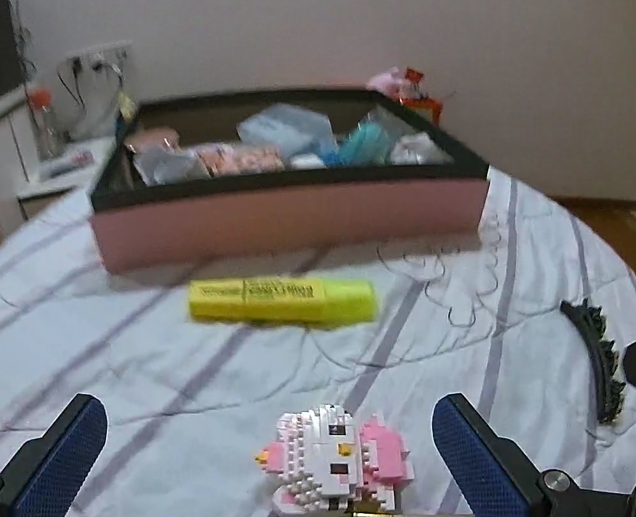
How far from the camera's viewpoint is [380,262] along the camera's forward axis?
0.260 meters

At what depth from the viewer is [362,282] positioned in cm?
22.1

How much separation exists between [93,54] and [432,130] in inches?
50.23

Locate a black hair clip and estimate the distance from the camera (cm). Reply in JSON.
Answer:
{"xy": [596, 361], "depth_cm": 18.5}

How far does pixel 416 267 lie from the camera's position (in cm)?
25.7

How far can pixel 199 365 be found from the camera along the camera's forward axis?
0.182 meters

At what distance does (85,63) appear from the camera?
107.5cm

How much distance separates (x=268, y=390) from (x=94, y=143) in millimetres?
1358

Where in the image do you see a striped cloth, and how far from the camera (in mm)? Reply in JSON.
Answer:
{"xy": [161, 374], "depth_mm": 175}

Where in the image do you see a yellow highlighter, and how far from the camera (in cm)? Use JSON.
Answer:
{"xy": [282, 301], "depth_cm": 20.7}

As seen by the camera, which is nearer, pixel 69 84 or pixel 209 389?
pixel 209 389

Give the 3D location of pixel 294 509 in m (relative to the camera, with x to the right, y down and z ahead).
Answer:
(-0.006, 0.087, 0.118)

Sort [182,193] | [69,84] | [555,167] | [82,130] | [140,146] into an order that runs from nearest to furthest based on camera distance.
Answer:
[182,193], [140,146], [69,84], [82,130], [555,167]

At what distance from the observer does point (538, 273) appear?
258mm

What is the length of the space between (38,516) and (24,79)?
1.491 metres

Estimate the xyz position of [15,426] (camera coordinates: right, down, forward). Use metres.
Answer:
(-0.143, 0.080, 0.134)

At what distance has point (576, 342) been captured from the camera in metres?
0.203

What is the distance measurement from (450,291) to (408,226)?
0.063 metres

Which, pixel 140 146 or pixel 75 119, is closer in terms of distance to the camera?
pixel 140 146

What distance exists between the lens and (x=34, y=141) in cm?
103.4

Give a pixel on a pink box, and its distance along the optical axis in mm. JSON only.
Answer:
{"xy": [289, 221], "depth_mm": 254}
